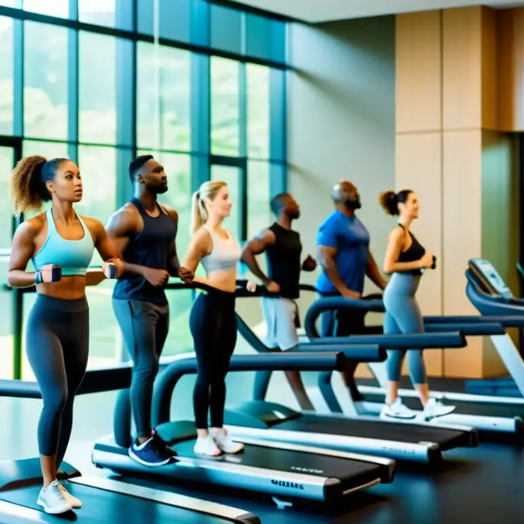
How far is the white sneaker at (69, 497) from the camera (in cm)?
404.3
